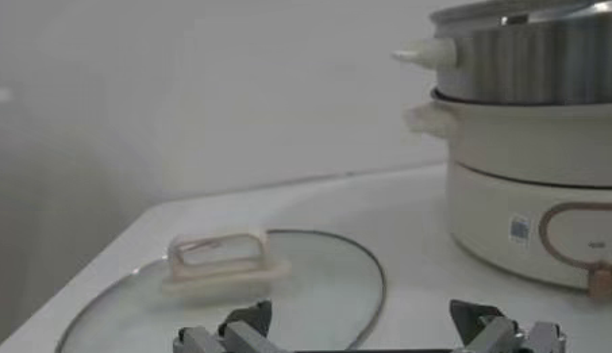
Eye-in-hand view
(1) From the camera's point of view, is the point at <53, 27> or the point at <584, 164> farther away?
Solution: the point at <53, 27>
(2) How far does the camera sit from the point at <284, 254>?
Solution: 48 centimetres
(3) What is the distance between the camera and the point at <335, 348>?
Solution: 32 centimetres
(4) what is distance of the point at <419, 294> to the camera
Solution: 37 centimetres
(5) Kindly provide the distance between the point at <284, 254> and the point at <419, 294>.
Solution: 17 centimetres
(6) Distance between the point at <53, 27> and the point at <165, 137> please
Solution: 22 centimetres
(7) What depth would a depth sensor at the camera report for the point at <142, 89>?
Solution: 72 centimetres
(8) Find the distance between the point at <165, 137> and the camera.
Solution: 73 centimetres
